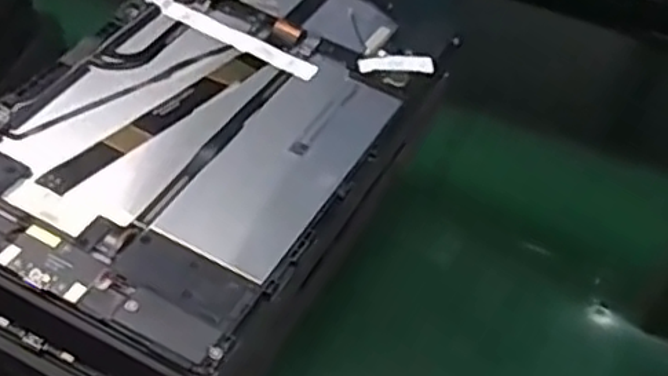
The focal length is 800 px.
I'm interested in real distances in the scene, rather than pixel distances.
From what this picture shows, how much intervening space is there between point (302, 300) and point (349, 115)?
0.090 meters

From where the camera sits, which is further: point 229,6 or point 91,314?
point 229,6

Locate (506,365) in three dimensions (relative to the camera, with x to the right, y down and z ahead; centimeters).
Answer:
(9.1, 9.4, 41.5)

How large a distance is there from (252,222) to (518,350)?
0.607 ft

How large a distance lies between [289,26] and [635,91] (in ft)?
2.283

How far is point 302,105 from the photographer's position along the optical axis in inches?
14.87

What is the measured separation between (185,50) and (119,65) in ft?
0.106

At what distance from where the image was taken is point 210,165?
0.344 meters

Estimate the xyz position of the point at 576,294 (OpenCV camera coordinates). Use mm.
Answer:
(145, 63, 470)

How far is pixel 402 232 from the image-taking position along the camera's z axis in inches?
19.28

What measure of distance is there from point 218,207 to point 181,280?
0.133ft

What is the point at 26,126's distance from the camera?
0.348 m

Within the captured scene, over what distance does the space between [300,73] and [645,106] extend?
71.7cm

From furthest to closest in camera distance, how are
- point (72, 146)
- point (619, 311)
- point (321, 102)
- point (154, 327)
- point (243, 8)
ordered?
point (619, 311) > point (243, 8) > point (321, 102) > point (72, 146) > point (154, 327)

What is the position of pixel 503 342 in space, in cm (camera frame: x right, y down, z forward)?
(9.3, 8.4, 43.0)

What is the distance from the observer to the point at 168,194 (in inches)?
12.94

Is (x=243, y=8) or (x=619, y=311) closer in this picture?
(x=243, y=8)

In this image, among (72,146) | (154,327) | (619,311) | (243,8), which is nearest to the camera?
(154,327)

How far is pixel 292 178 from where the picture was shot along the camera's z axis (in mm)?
343

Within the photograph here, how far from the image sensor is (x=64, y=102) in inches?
14.20

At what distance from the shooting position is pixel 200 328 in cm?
28.4

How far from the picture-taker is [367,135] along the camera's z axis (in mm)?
364
